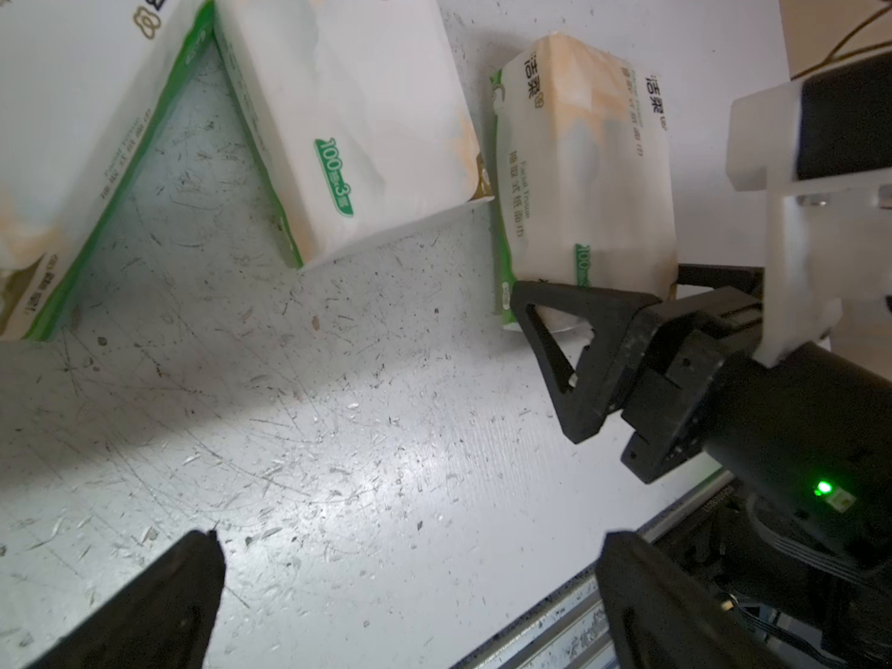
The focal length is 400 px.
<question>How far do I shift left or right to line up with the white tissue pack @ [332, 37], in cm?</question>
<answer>Around 2.9 cm to the left.</answer>
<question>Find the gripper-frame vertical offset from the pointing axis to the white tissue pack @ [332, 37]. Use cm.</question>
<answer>Target offset 11.0 cm up.</answer>
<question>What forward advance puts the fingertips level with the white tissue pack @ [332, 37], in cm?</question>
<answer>Roughly 11.4 cm.</answer>
